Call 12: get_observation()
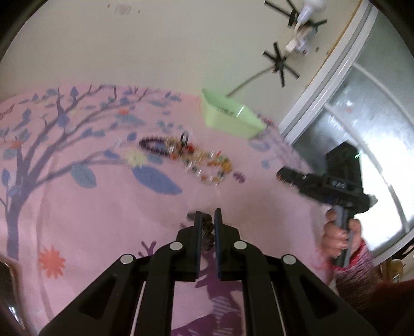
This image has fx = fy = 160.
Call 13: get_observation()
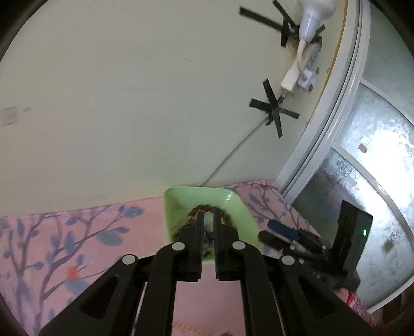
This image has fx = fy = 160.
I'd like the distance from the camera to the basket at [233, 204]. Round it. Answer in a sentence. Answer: The distance between the lens and the basket at [233, 204] is 14 in.
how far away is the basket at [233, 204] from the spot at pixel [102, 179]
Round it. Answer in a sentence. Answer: From the spot at pixel [102, 179] to the basket at [233, 204] it is 11 in.
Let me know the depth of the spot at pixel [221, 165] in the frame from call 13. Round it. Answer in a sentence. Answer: In camera coordinates, the spot at pixel [221, 165] in the frame from call 13 has a depth of 15 in.
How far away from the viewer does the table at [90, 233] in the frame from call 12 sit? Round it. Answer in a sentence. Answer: The table at [90, 233] in the frame from call 12 lies at roughly 5 in from the camera.
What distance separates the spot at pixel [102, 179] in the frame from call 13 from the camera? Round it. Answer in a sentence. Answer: The z-distance from the camera to the spot at pixel [102, 179] in the frame from call 13 is 9 in.
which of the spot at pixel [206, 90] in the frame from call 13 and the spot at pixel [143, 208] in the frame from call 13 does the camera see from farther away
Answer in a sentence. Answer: Depth comparison of the spot at pixel [206, 90] in the frame from call 13 and the spot at pixel [143, 208] in the frame from call 13: the farther is the spot at pixel [143, 208] in the frame from call 13.
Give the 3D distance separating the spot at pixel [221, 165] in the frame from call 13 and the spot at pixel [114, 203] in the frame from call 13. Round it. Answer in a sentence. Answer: The distance separating the spot at pixel [221, 165] in the frame from call 13 and the spot at pixel [114, 203] in the frame from call 13 is roughly 10 in.
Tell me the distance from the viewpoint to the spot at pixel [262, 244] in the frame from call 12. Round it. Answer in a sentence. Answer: The spot at pixel [262, 244] in the frame from call 12 appears at a camera distance of 8 in.
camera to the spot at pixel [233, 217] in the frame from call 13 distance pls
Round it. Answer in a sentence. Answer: The spot at pixel [233, 217] in the frame from call 13 appears at a camera distance of 14 in.
